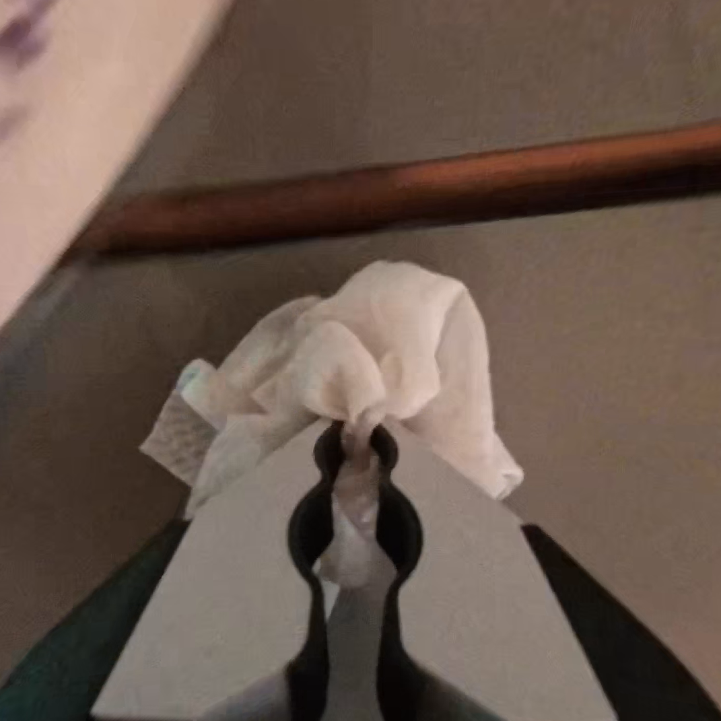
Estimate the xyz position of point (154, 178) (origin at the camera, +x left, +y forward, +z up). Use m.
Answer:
(0.068, 0.196, 0.056)

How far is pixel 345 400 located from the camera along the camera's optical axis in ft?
0.43

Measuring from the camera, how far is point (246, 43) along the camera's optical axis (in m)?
0.20

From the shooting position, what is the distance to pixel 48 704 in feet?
0.19

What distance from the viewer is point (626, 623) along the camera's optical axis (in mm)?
70

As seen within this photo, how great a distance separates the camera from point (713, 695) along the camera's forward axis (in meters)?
0.12

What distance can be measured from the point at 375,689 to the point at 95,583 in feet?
0.31

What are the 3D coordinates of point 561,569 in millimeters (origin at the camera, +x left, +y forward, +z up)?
(-32, 80, -34)

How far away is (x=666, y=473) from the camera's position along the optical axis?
0.14 metres

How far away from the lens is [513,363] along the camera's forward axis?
6.27 inches

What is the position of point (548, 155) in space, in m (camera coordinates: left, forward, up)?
(-0.056, 0.176, 0.056)

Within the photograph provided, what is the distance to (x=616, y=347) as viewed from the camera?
0.16 metres

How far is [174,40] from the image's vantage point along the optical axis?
0.674 feet
